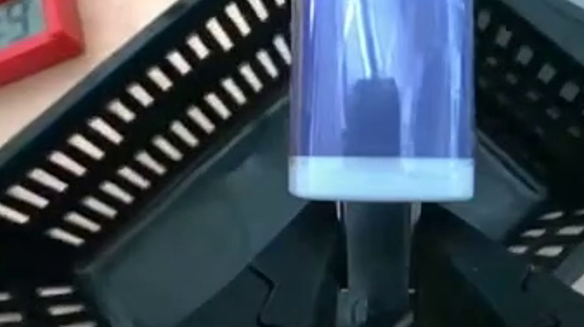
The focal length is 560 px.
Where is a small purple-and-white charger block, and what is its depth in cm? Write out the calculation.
Pixel: (383, 26)
Edge pixels: (292, 89), (473, 89)
Size in pixels = 473 - 292 = 181 px
Actual size ~ 2.8 cm
Distance from the camera = focal length * actual size / size in pixels = 560 * 2.8 / 181 = 8.7 cm
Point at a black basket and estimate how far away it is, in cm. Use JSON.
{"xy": [116, 213], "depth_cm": 16.5}
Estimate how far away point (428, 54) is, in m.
0.083
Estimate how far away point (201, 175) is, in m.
0.172
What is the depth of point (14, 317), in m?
0.138
